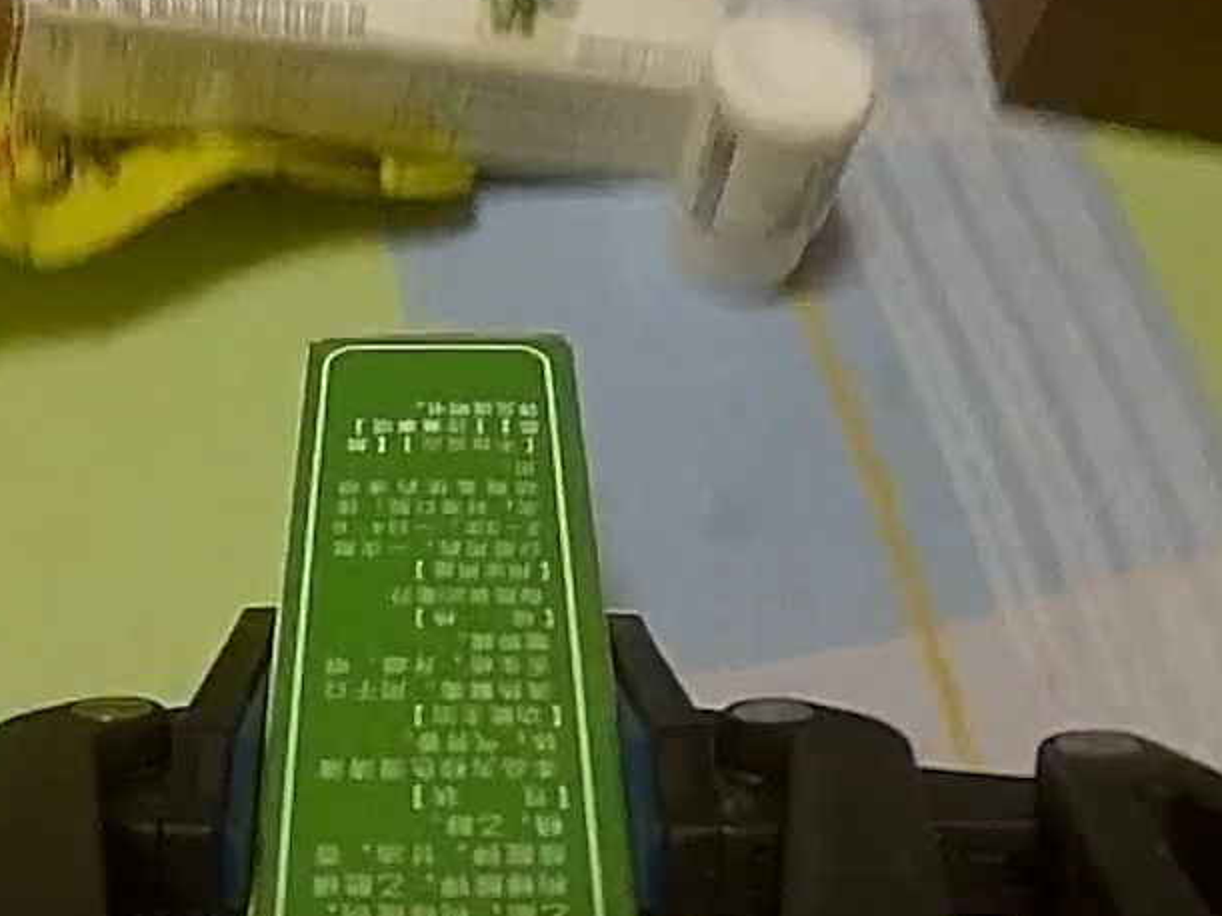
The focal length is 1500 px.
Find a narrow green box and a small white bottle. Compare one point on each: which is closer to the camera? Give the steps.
Narrow green box: pixel (447, 611), depth ≈ 12.9 cm
Small white bottle: pixel (771, 139), depth ≈ 22.8 cm
Compare the depths: 12.9 < 22.8
Answer: narrow green box
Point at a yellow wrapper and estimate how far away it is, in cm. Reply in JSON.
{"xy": [111, 199], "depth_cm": 23.7}
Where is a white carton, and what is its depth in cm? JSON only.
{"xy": [349, 31], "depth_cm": 23.6}
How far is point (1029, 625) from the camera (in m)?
0.23
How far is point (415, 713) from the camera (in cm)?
12.0
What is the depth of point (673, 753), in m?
0.11
